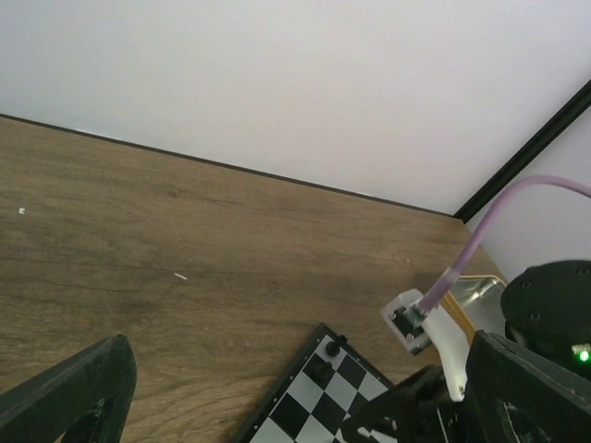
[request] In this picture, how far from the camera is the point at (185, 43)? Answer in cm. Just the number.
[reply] 49.8
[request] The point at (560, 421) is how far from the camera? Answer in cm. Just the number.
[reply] 6.3
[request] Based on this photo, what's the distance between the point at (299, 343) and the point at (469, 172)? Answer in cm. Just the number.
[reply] 65.8
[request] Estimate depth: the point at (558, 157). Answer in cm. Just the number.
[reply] 80.8
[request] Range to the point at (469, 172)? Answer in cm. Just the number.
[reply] 87.2
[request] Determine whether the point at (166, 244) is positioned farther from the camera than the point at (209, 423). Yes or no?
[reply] yes
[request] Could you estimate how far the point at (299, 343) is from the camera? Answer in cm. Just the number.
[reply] 43.5
